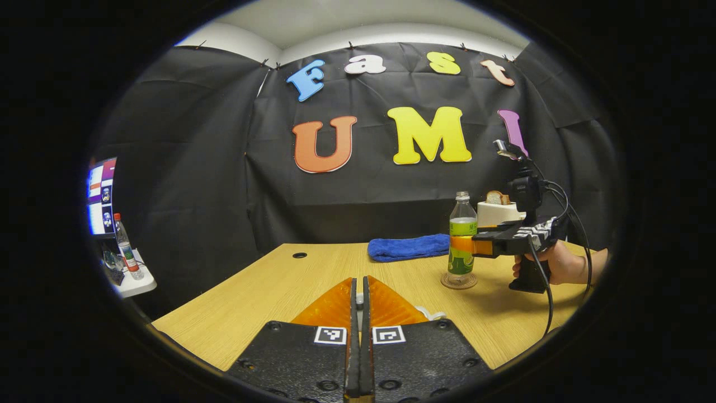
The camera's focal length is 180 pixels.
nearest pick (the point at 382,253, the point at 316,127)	The point at 382,253.
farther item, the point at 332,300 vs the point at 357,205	The point at 357,205.
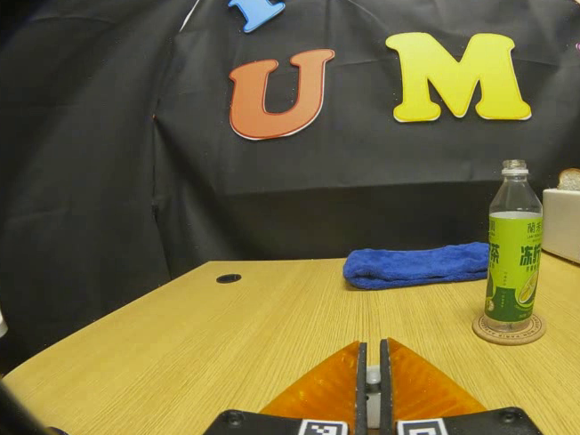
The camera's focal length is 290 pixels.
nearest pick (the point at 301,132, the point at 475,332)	The point at 475,332.
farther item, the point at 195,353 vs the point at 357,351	The point at 195,353.
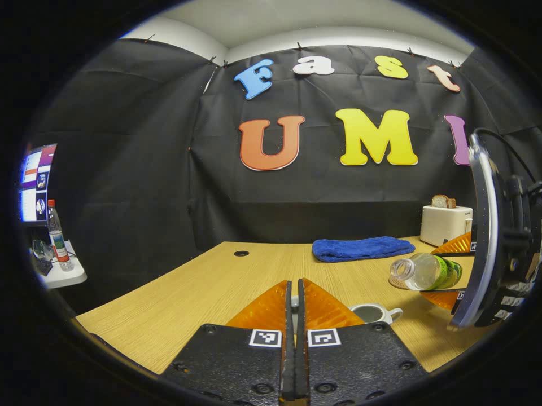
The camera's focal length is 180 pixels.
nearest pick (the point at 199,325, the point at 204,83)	The point at 199,325.
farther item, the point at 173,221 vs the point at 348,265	The point at 173,221.
